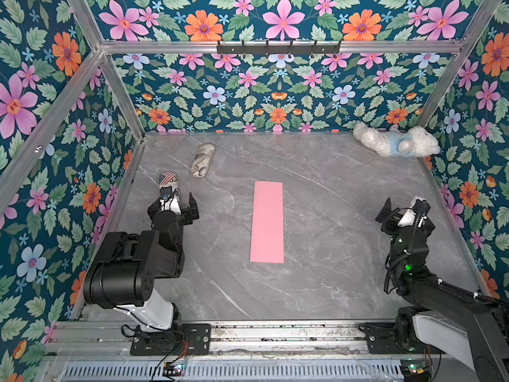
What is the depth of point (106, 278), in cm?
46.4
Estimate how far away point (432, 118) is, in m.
1.156
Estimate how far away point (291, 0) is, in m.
0.849
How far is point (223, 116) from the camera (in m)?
1.193
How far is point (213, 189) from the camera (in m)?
1.055
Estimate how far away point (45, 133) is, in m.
0.708
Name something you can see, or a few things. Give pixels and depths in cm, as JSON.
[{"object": "pink rectangular paper sheet", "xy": [267, 243], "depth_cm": 92.1}, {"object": "white plush toy", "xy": [415, 141], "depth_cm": 107.3}, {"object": "black hook rail", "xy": [243, 50], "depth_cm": 92.7}]
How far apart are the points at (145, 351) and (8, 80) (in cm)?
72.3
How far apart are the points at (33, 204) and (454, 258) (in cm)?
119.2
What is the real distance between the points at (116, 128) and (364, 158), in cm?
96.9
